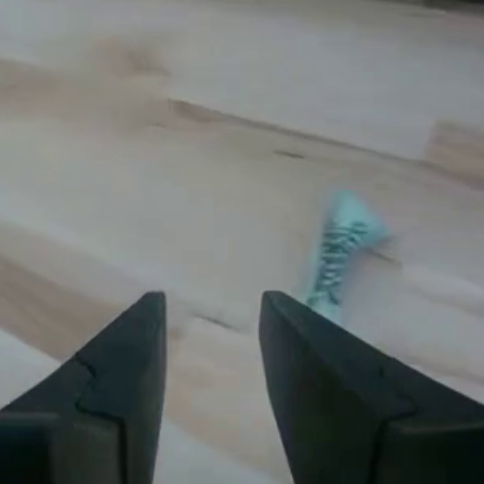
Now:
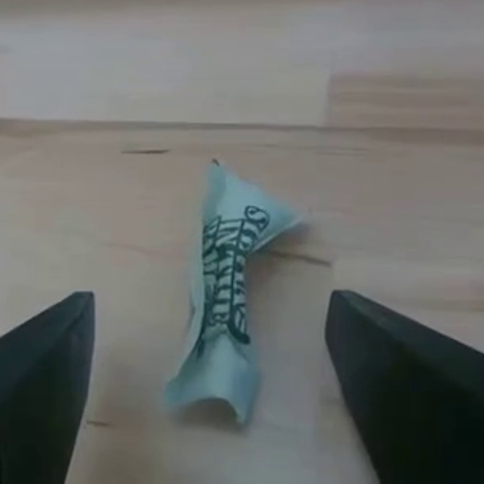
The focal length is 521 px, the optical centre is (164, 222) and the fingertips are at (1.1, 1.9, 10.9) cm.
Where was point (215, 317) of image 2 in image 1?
[322, 287]
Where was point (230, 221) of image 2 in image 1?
[342, 228]
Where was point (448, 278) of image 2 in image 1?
[474, 292]
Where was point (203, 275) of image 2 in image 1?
[319, 258]
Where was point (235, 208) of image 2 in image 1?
[347, 219]
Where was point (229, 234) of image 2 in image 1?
[340, 237]
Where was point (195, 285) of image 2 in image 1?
[313, 263]
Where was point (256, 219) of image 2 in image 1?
[359, 231]
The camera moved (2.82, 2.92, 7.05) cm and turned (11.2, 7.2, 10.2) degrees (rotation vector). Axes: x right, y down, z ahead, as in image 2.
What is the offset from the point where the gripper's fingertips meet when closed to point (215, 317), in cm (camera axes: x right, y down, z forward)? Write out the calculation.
Match in image 1: (322, 287)
Lens distortion: small
With the camera's turn undone = (322, 287) rotated by (-11.2, -7.2, -10.2) degrees = (276, 366)
Disparity in x = 276 - 215 = 61 px
Pixels from centre = 276 - 164 = 112 px
Depth = (focal length * move right - pixels from centre * move ahead) / disparity = (521 * 2.82 - 112 * 7.05) / 61 = (1469.22 - 789.6) / 61 = 679.62 / 61 = 11.1 cm
Right of the camera = (x - centre x) * depth / focal length = (215 - 164) * 11.1 / 521 = 1.1 cm
Down from the camera = (y - centre y) * depth / focal length = (317 - 222) * 11.1 / 521 = 2.0 cm
Offset = (right, down, depth) - fingertips = (1.1, 2.0, 11.1) - (1.1, 1.9, 10.9) = (0.0, 0.1, 0.2) cm
Would closing now pinch that exact spot? yes
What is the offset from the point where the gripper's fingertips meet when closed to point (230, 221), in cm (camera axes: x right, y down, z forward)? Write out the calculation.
Match in image 1: (342, 228)
Lens distortion: small
With the camera's turn undone = (342, 228) rotated by (-11.2, -7.2, -10.2) degrees = (281, 303)
Disparity in y = 303 - 221 = 82 px
Pixels from centre = 303 - 222 = 81 px
Depth = (focal length * move down - pixels from centre * move ahead) / disparity = (521 * 2.92 - 81 * 7.05) / 82 = (1521.32 - 571.05) / 82 = 950.27 / 82 = 11.6 cm
Right of the camera = (x - centre x) * depth / focal length = (230 - 164) * 11.6 / 521 = 1.5 cm
Down from the camera = (y - centre y) * depth / focal length = (221 - 222) * 11.6 / 521 = 0.0 cm
Offset = (right, down, depth) - fingertips = (1.5, 0.0, 11.6) - (1.1, 1.9, 10.9) = (0.4, -1.9, 0.7) cm
Would closing now pinch that exact spot? maybe
